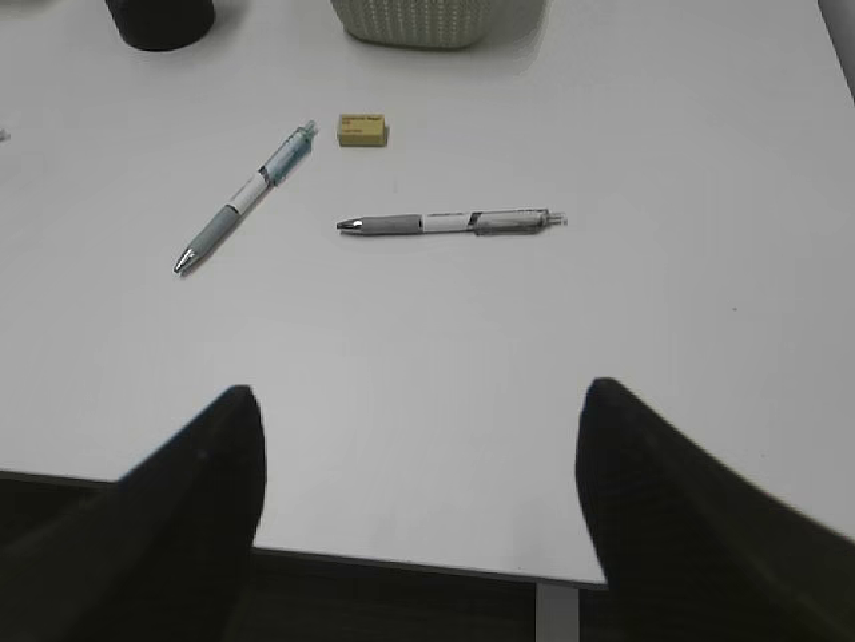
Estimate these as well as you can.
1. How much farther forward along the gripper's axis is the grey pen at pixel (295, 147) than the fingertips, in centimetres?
35.6 cm
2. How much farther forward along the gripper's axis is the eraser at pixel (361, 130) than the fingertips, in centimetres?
36.4 cm
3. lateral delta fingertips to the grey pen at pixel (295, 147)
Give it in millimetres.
81 mm left
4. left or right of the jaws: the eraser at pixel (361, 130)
left
